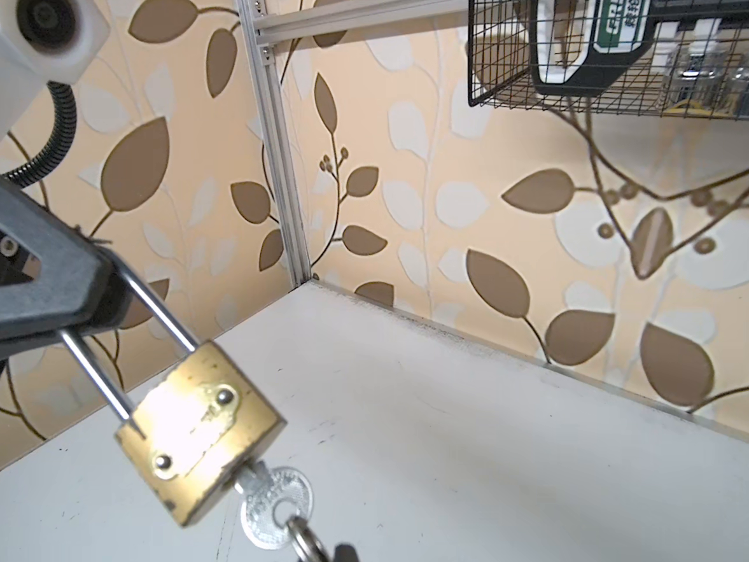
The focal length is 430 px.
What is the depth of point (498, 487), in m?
0.45
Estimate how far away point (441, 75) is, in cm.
54.2
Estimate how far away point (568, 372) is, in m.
0.59
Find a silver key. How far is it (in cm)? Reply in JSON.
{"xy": [271, 489], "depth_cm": 9.4}
